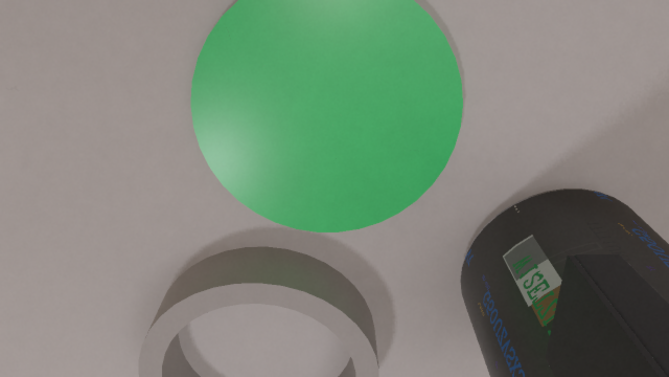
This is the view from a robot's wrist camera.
gripper lateral delta to the roll of tape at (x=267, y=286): 14 mm to the left.
pre-approach fingertip alignment for the coaster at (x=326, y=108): 8 mm to the right / 1 mm up.
the can lateral position vs fingertips: 72 mm to the right.
left/right shift for point (x=553, y=140): 89 mm to the right.
the coaster depth estimate: 180 mm.
